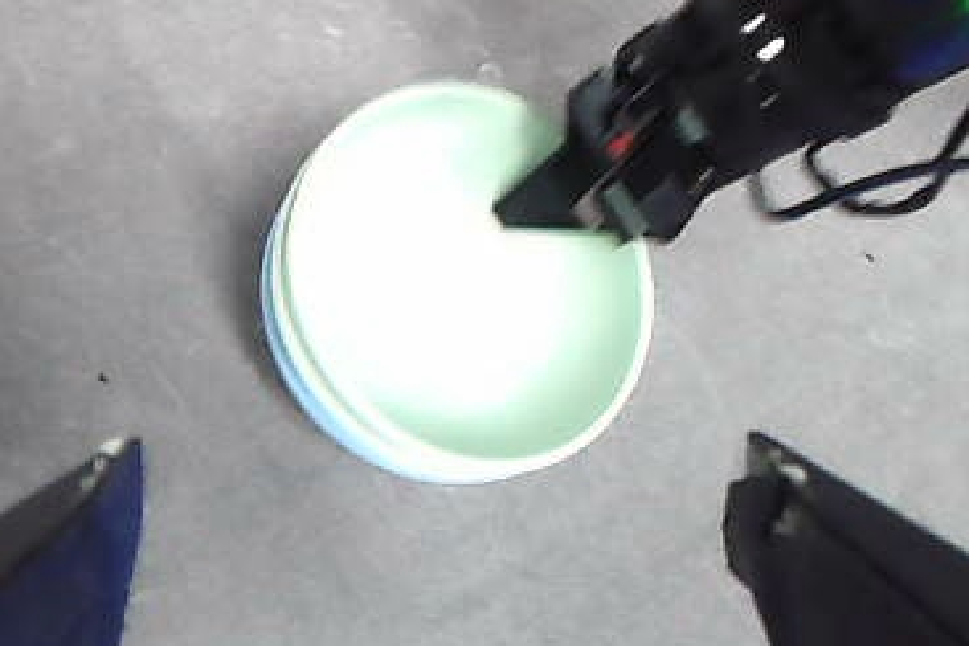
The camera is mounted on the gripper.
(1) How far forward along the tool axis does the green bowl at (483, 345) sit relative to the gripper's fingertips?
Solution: 31.0 cm
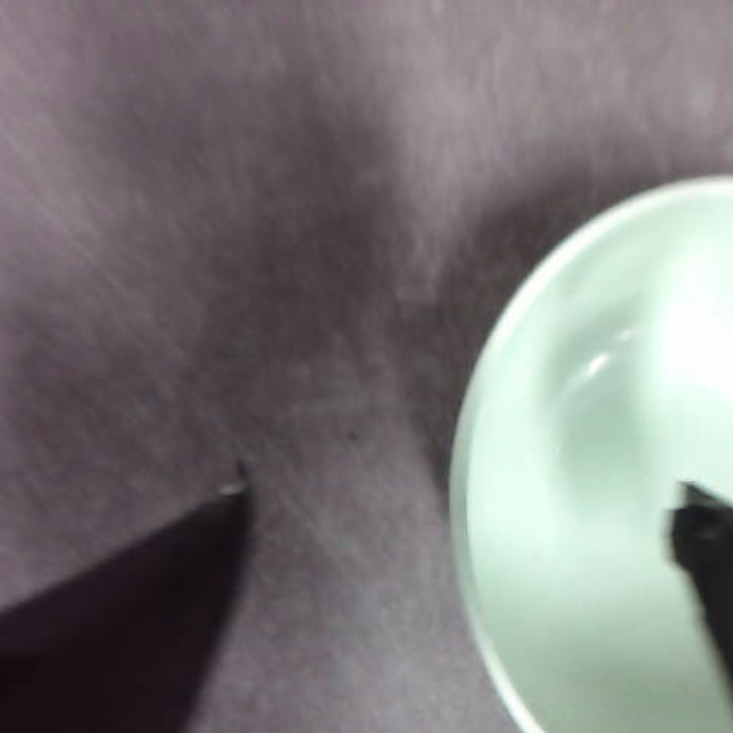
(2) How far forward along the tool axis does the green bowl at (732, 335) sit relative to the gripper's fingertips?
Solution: 7.6 cm
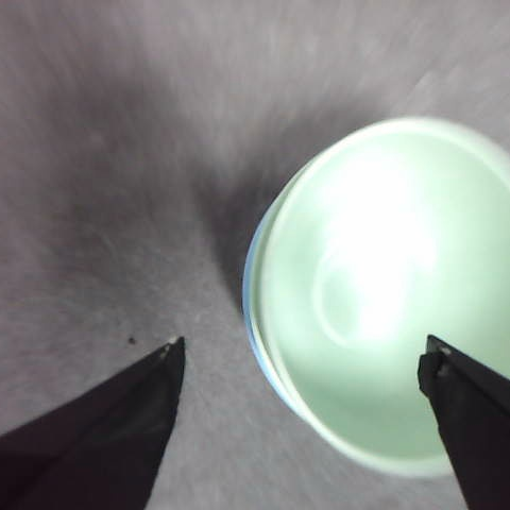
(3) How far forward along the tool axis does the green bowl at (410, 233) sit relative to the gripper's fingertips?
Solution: 14.1 cm
